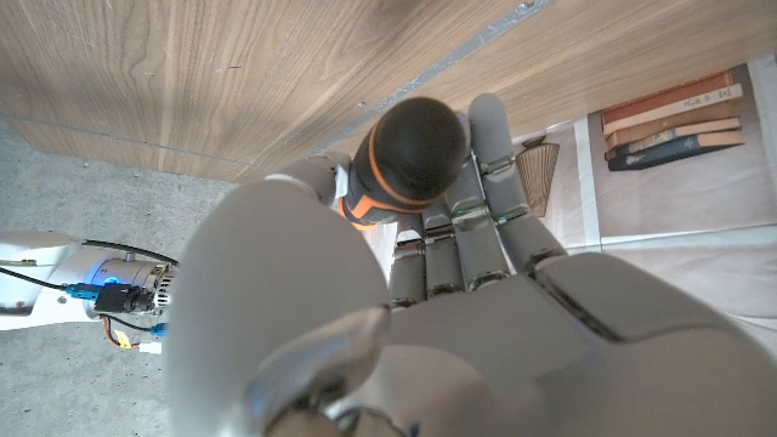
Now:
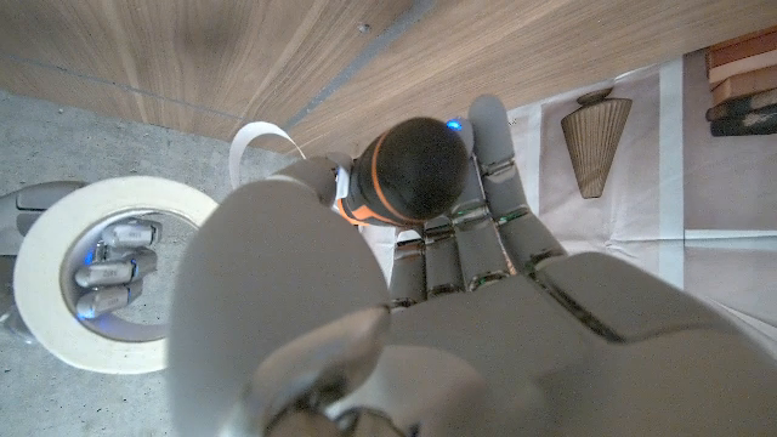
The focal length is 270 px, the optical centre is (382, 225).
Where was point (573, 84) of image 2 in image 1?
[518, 133]
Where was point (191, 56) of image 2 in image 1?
[221, 123]
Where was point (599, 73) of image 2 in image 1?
[534, 126]
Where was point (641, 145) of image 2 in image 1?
[567, 177]
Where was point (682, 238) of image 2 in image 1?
[600, 243]
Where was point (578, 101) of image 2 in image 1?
[523, 145]
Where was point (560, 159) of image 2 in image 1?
hidden
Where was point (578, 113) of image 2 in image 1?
[524, 153]
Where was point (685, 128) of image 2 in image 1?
[593, 165]
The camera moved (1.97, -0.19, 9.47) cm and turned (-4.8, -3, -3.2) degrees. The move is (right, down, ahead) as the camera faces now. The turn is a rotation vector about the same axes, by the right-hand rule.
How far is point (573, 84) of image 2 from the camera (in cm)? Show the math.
In image 1: (518, 133)
Lens distortion: small, but non-square pixels can throw off triangulation
Estimated depth ~ 37.6 cm
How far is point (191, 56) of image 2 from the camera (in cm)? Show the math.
In image 1: (221, 123)
Lens distortion: small, but non-square pixels can throw off triangulation
Estimated depth ~ 37.6 cm
